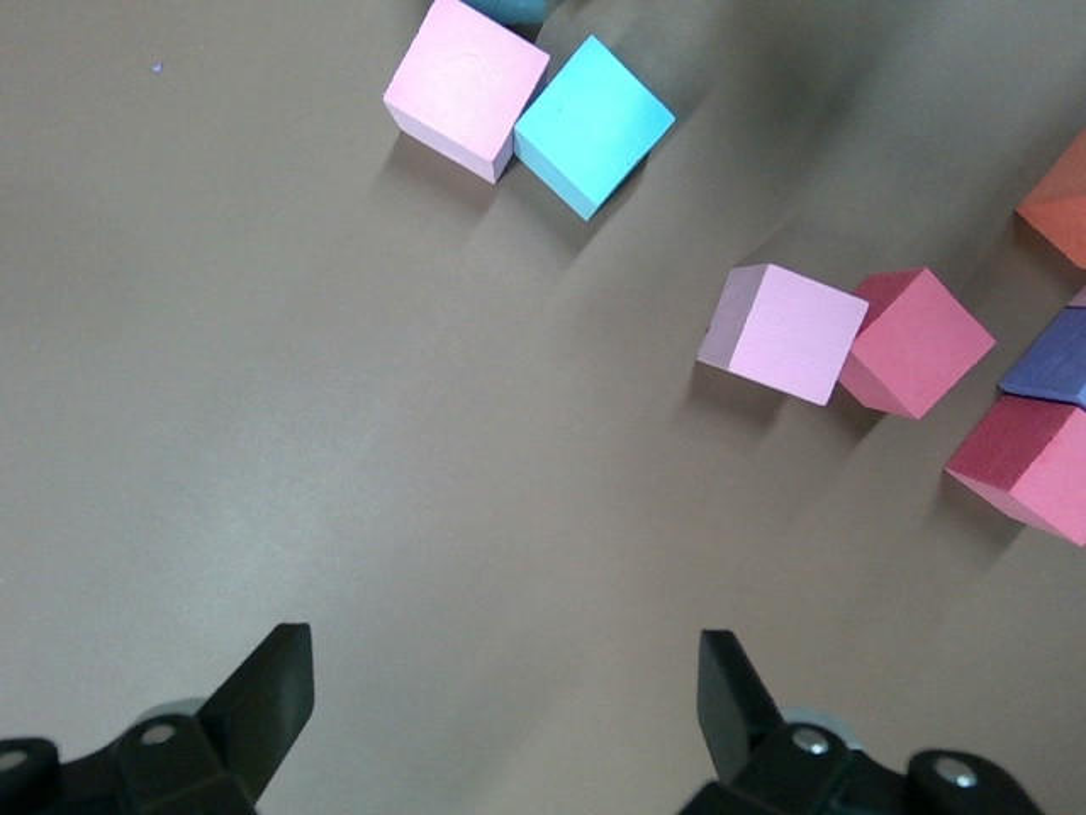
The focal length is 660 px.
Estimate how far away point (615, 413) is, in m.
0.416
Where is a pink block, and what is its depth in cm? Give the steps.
Pixel: (465, 80)
Opposite edges: (408, 53), (519, 116)
Apparent size = sqrt((519 - 408)^2 + (116 - 53)^2) = 128 px
Real size ≈ 6.2 cm
Depth = focal length * real size / apparent size = 660 * 6.2 / 128 = 32.0 cm
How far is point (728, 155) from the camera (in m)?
0.393
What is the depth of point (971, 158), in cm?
39.8
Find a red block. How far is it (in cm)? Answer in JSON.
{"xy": [1024, 457], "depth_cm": 37.5}
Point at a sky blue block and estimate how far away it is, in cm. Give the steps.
Pixel: (598, 119)
Opposite edges: (546, 88), (633, 168)
Apparent size = sqrt((633 - 546)^2 + (168 - 88)^2) = 118 px
Real size ≈ 5.8 cm
Depth = focal length * real size / apparent size = 660 * 5.8 / 118 = 32.4 cm
